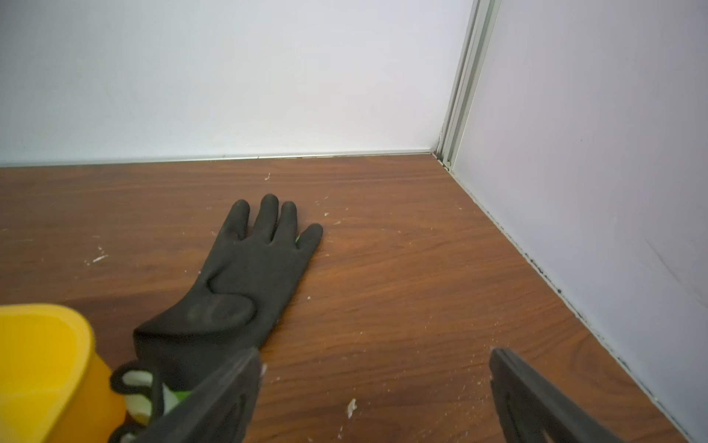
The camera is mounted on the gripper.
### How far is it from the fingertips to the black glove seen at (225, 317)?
I estimate 146mm.

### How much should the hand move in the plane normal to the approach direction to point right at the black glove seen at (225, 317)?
Shift 112mm to the left and 56mm down.

